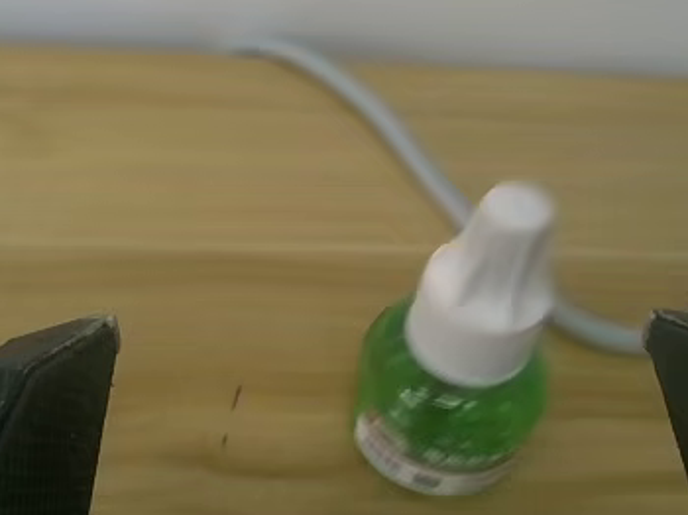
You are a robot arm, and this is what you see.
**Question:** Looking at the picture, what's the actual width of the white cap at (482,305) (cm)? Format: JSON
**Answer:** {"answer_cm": 2.3}

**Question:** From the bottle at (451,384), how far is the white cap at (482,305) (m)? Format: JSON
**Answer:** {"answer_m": 0.022}

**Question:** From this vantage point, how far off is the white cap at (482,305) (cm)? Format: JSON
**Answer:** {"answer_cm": 13.7}

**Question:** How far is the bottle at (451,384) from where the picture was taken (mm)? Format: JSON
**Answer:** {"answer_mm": 151}

